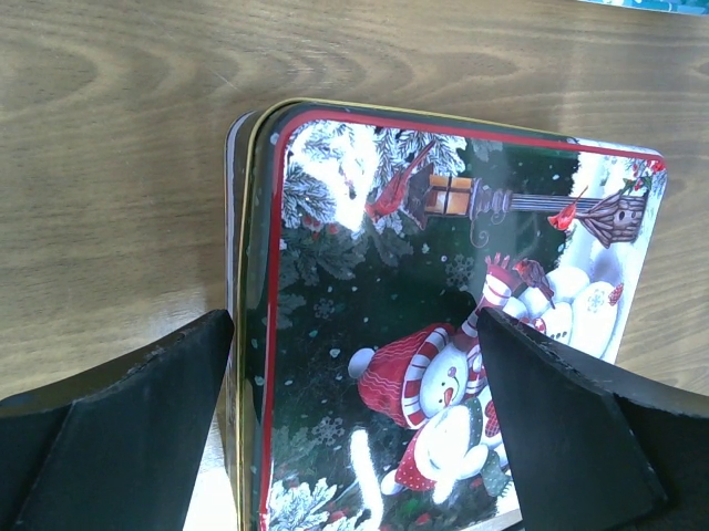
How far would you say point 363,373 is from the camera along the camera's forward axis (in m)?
0.148

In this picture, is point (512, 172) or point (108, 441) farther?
point (512, 172)

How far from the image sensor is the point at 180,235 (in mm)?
164

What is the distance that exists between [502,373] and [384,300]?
42 mm

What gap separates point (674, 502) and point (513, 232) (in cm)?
10.8

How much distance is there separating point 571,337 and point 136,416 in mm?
168

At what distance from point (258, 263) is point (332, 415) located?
0.060 m

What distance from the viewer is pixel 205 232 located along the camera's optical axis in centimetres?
16.8

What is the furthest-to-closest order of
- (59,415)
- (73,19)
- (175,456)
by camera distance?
1. (73,19)
2. (175,456)
3. (59,415)

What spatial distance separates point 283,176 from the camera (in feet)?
0.384

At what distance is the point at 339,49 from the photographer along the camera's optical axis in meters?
0.169

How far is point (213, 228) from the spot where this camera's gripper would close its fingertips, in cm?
6.7

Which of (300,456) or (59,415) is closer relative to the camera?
(59,415)

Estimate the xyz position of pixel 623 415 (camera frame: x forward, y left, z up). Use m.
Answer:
(0.068, -0.042, -0.023)

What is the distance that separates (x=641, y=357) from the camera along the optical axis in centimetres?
32.8

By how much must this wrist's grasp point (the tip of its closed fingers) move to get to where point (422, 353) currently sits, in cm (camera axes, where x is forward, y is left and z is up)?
(0.7, -2.5, -1.3)

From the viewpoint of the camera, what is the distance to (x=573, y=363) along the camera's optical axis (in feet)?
0.306

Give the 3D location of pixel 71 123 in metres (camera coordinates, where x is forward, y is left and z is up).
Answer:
(0.140, 0.094, 0.048)

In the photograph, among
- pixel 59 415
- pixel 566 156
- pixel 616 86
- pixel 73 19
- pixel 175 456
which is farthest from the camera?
pixel 616 86

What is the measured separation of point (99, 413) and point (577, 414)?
0.088 m

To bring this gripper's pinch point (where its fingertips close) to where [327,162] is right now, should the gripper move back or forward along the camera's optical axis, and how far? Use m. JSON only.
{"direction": "back", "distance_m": 0.028}

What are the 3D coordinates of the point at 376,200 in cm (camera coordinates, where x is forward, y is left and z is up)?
(13.2, -0.5, 2.1)

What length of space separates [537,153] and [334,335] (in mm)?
96

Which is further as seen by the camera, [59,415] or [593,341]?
[593,341]

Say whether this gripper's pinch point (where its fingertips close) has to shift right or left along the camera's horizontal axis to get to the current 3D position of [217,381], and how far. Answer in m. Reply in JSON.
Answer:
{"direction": "left", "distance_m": 0.043}

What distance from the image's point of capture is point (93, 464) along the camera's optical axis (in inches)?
2.92

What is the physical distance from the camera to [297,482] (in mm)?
150
